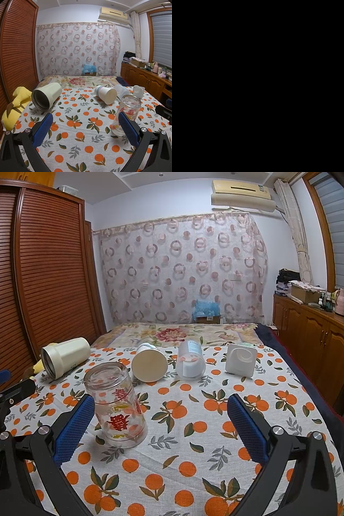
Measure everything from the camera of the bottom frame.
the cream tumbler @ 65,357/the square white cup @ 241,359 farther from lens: cream tumbler
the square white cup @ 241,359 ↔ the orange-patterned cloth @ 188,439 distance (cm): 18.9
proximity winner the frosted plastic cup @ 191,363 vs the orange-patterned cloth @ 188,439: orange-patterned cloth
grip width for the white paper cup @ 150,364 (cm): 7.0
